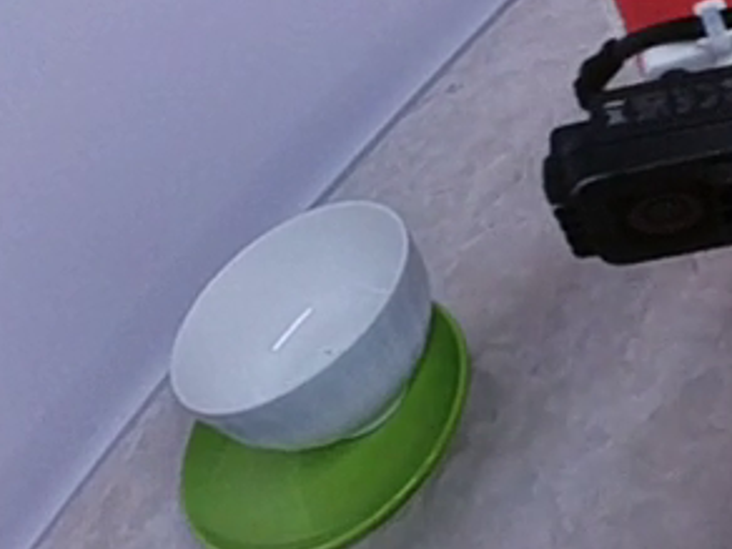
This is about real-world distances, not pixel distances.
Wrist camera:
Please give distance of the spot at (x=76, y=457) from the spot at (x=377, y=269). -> Approx. 25 centimeters
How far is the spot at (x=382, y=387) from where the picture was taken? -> Approx. 34 centimeters
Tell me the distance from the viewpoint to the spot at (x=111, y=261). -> Approx. 52 centimeters
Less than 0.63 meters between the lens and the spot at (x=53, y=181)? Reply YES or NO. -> YES
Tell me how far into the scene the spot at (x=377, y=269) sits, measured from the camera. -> Approx. 39 centimeters
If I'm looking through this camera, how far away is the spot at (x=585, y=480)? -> Approx. 31 centimeters
